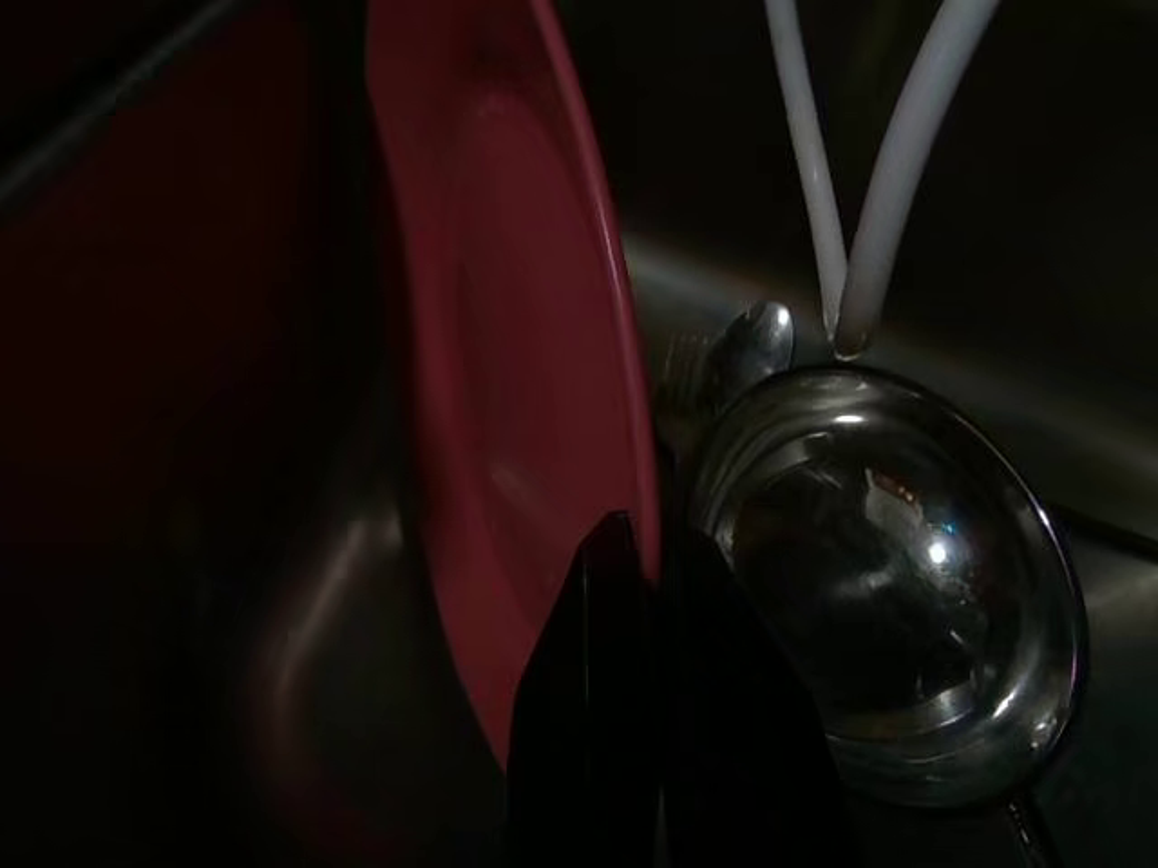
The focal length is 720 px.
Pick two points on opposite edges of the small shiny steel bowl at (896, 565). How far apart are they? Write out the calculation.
Physical size: about 16.2 cm
Opposite edges: (782, 375), (1024, 778)
Size in pixels = sqrt((1024 - 782)^2 + (778 - 375)^2) = 470 px
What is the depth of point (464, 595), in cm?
21.1
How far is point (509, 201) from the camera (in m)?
0.145
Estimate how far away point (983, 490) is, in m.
0.287
